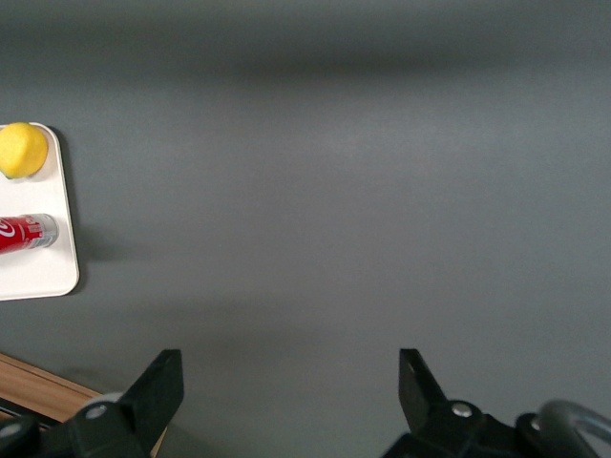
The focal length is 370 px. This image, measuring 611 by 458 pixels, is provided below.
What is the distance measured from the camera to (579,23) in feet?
1.779

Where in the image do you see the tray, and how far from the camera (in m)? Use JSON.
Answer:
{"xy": [43, 272], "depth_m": 0.570}

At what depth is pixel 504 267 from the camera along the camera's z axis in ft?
1.883

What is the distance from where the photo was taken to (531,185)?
0.562 metres

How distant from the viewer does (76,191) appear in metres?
0.562

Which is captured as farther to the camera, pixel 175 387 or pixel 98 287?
pixel 98 287

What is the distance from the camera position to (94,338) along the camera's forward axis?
1.908 ft

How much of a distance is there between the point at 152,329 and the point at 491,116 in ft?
2.035

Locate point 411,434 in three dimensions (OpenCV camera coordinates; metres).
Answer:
(0.023, 0.045, 0.080)

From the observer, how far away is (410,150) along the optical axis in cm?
55.7

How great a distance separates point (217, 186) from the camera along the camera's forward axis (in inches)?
22.09

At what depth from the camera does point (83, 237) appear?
0.568 metres

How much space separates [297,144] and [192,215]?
7.63 inches

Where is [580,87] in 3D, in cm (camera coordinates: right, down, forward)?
(40.9, -21.5, 55.0)

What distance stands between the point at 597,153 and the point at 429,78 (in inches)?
11.18

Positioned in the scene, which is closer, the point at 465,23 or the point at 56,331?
the point at 465,23

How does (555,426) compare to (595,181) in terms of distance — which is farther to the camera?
(595,181)

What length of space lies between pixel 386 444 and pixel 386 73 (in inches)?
23.17
